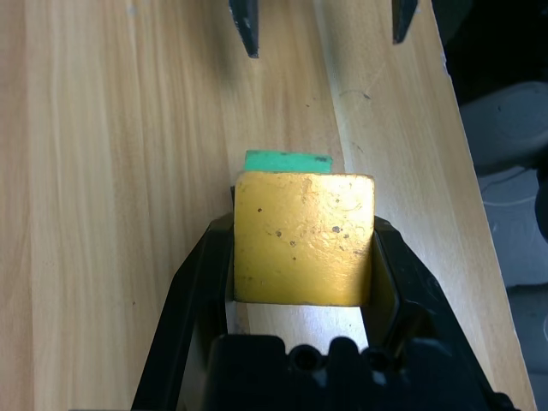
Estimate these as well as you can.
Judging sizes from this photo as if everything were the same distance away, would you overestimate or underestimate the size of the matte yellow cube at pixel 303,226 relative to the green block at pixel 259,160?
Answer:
Overestimate.
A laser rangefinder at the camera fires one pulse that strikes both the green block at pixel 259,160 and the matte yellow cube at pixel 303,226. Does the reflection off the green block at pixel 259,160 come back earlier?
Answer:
No.
